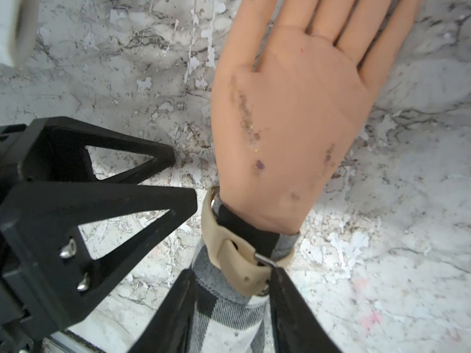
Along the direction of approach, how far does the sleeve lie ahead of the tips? Approx. 5mm
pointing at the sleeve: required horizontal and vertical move Right 0mm, down 34mm
